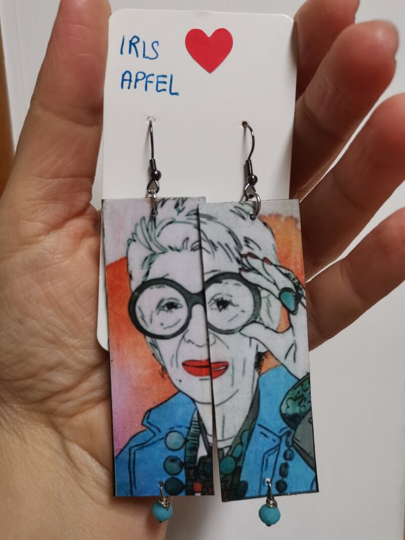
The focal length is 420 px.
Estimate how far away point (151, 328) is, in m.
0.111
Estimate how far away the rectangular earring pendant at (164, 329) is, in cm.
11.2
